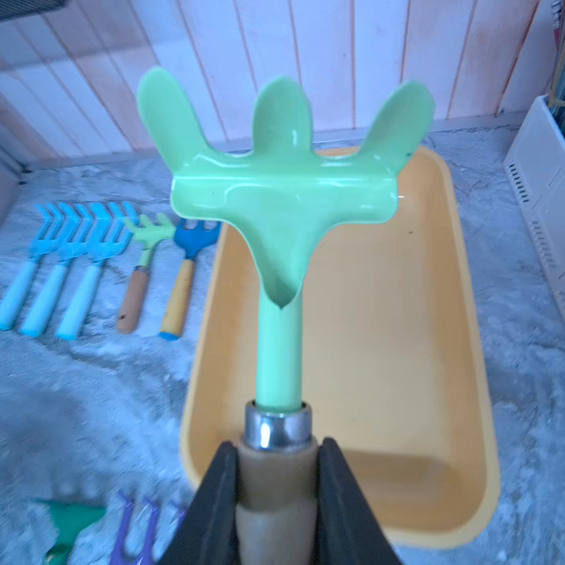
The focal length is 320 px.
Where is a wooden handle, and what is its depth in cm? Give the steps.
Position in the image: (133, 304)
Opposite edges: (123, 333), (144, 267)
Span in the image = sqrt((144 - 123)**2 + (333 - 267)**2) = 69 px
True span ~ 9.1 cm
Distance from the camera = focal length * true span / span in the image = 320 * 9.1 / 69 = 42.2 cm
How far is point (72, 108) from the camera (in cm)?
56.1
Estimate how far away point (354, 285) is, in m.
0.376
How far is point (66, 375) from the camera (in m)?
0.426
